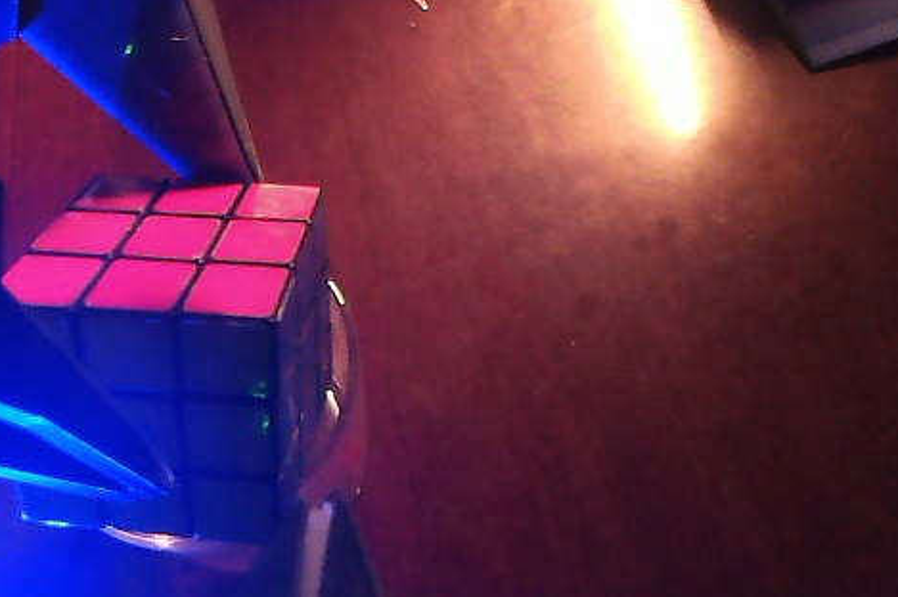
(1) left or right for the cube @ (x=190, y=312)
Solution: Hmm, left.
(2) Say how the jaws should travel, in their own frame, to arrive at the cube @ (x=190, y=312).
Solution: You'd move 33 millimeters left, 27 millimeters down and 65 millimeters forward.
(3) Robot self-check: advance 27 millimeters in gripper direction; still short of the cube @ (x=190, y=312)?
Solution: Yep.
